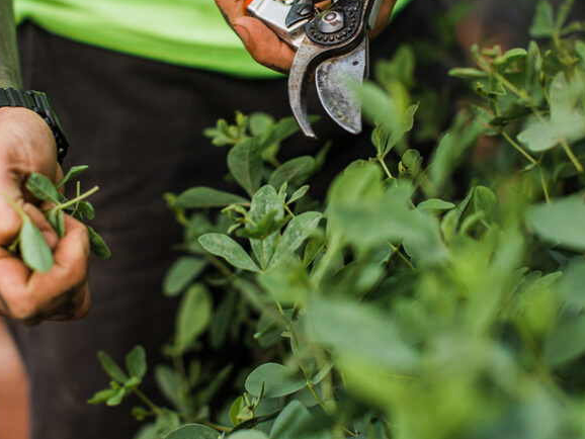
How far away does the pruning shears near (x=318, y=12) sit from the point where this was shot (mm)?
Answer: 843
Quick check: how far is the pruning shears near (x=318, y=12) from the leaf sprig in hand near (x=55, y=218) (mm)?
Answer: 252
How far from the camera would you say the leaf sprig in hand near (x=55, y=218) is (mm)?
Answer: 686
